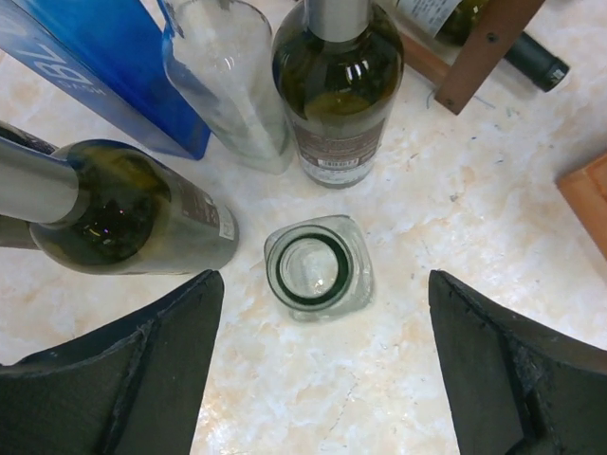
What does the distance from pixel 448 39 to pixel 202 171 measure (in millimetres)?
268

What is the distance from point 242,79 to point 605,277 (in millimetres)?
372

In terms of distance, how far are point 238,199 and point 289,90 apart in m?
0.203

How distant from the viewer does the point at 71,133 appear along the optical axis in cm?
43.1

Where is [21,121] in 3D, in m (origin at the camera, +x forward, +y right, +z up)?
(0.437, -0.293, 0.110)

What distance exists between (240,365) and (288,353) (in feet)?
0.155

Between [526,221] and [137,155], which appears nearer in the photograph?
[137,155]

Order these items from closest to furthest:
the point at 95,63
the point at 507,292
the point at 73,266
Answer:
1. the point at 73,266
2. the point at 95,63
3. the point at 507,292

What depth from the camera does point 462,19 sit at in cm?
35.4

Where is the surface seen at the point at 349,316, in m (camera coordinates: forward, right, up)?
(0.387, 0.044, -0.084)

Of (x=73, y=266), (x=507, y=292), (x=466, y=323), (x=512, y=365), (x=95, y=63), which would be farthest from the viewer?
(x=507, y=292)

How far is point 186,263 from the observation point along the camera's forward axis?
29.2 centimetres

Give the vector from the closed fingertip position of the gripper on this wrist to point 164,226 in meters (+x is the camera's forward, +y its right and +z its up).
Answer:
(0.087, -0.086, 0.020)

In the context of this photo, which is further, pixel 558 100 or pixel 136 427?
pixel 558 100

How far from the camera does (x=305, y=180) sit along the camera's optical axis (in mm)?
405

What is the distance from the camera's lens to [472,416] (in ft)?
0.333

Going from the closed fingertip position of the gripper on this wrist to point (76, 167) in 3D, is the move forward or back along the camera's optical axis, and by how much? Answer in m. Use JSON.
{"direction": "forward", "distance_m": 0.046}

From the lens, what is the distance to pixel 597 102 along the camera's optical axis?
388 millimetres

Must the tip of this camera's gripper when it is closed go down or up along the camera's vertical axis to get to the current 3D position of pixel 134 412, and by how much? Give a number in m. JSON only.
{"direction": "down", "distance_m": 0.017}

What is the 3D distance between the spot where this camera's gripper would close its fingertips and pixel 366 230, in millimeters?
252

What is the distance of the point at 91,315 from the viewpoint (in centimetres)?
40.8

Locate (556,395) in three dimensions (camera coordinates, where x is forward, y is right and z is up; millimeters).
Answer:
(64, 41, -27)

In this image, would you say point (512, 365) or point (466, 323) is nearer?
point (512, 365)

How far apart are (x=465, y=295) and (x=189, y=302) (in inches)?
3.00

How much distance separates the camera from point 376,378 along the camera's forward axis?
378 mm

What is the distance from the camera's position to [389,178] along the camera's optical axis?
0.398 m

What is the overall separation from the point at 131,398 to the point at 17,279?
0.421 m
